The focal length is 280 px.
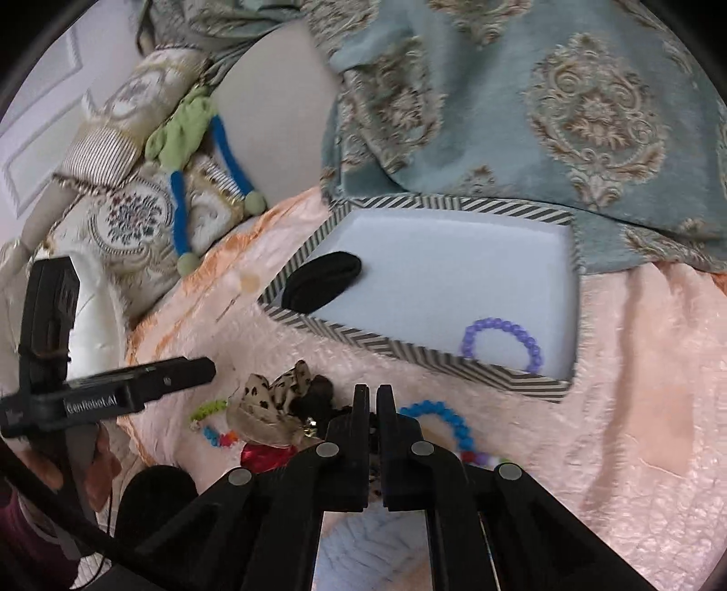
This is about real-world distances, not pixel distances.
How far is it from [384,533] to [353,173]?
477 mm

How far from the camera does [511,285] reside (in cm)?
25.4

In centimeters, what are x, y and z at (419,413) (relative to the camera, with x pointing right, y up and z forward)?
(4.1, -7.0, 20.5)

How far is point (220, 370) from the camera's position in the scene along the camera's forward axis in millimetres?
298

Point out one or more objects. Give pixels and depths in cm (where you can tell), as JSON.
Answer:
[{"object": "blue bead bracelet", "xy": [443, 416]}, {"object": "leopard bow", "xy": [273, 400], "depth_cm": 19.0}, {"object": "striped box", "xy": [400, 350], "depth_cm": 22.7}, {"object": "black band", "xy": [325, 277]}, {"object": "blue patterned cushion", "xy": [568, 105]}, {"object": "purple bead bracelet", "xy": [502, 343]}]

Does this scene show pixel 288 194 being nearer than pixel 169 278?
No

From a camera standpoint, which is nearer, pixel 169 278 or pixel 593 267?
pixel 593 267

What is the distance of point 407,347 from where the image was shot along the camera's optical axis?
21.6 cm

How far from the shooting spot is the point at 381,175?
0.43m

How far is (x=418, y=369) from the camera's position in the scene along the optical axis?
0.23 m

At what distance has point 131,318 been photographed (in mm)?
510

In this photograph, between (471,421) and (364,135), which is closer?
(471,421)

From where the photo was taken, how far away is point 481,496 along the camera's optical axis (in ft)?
0.21

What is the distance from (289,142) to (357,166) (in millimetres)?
277

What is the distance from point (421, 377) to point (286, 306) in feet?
0.57

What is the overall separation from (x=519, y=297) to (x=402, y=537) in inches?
8.98

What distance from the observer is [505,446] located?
0.17 meters

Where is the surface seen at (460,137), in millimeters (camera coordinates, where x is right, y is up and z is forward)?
(135, 267, 323)
